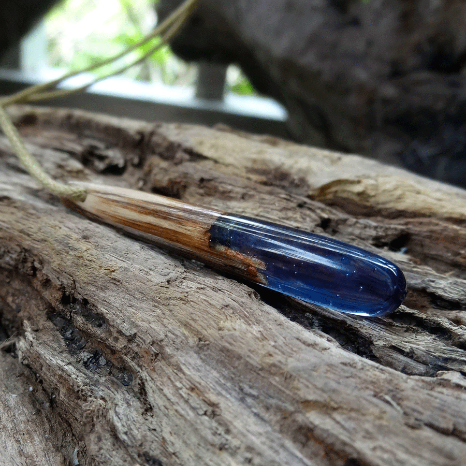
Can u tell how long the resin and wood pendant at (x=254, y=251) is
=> Measured end to end, the resin and wood pendant at (x=254, y=251) is approximately 2.2 inches.
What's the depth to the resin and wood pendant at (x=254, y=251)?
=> In camera coordinates, the resin and wood pendant at (x=254, y=251) has a depth of 3.7 inches.
